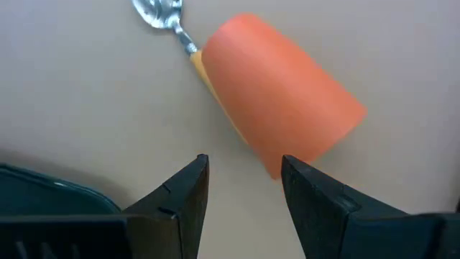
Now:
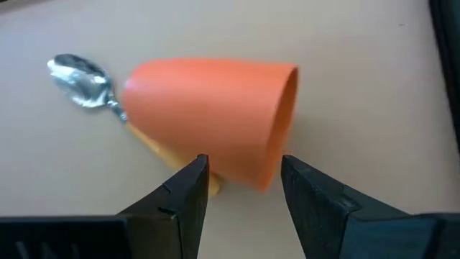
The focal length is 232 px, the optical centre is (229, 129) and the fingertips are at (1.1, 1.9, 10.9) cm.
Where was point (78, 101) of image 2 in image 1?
[148, 19]
